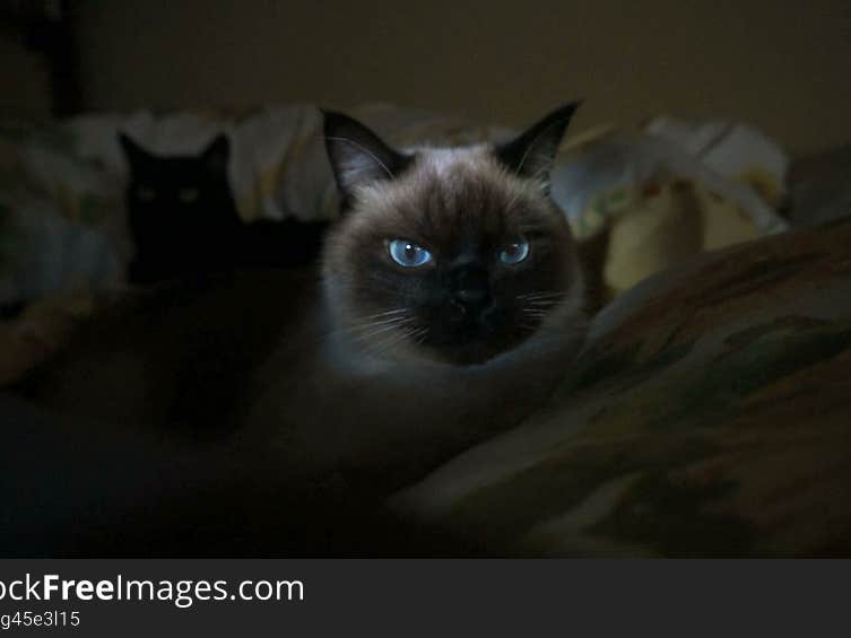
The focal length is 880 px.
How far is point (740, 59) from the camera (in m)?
0.734
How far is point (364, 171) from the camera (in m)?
0.435
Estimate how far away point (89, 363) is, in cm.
45.0
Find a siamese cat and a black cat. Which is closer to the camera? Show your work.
Siamese cat: at (352, 330), depth ~ 41.6 cm
Black cat: at (202, 219), depth ~ 69.7 cm
Comparison: 41.6 < 69.7
Closer to the camera: siamese cat
